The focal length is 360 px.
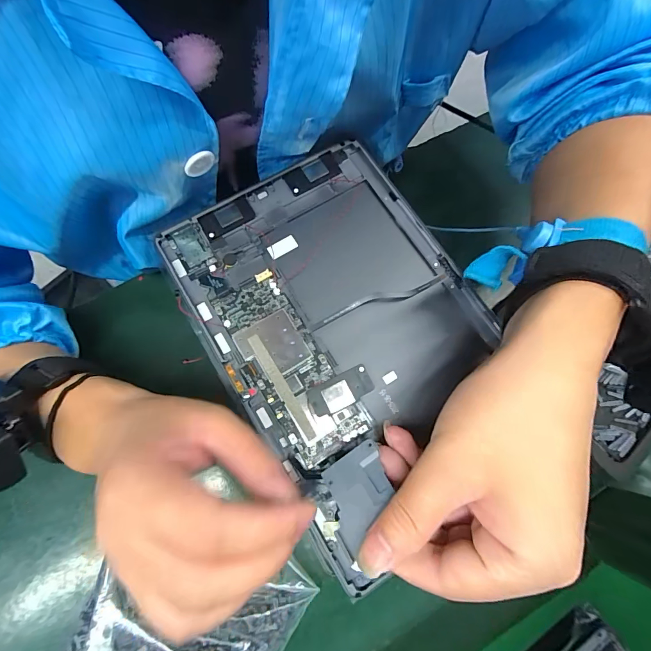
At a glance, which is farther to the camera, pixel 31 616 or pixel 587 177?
pixel 31 616

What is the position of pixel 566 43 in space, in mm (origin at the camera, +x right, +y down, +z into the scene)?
(137, -161, 207)

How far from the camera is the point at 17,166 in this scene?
178 mm

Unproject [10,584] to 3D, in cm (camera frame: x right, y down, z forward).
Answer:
(-22.8, 18.8, 26.2)

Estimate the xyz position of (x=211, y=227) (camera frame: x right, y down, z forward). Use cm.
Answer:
(-8.0, -6.9, 25.4)

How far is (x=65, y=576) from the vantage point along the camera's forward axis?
0.266 metres

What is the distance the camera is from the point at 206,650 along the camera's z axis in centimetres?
24.6

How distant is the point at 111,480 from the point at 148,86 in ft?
0.581

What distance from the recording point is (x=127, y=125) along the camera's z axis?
177 millimetres

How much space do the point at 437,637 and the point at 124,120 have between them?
38.8 centimetres

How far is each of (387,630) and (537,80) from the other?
38.9cm

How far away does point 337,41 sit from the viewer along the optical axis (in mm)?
165

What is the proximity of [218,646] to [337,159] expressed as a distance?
355 millimetres

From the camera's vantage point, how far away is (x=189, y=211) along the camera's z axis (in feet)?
0.871

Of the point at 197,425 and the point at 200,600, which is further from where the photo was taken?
the point at 197,425

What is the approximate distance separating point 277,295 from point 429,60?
18.3 cm

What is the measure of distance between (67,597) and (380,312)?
0.308 m

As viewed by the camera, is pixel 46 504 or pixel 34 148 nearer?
pixel 34 148

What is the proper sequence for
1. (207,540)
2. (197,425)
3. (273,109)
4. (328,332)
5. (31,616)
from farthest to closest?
(31,616)
(328,332)
(273,109)
(197,425)
(207,540)

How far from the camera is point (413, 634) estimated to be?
26.9cm

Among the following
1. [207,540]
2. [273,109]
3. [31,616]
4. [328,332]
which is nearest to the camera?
[207,540]

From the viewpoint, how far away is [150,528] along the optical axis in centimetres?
13.4

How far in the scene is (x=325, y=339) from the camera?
0.236 meters
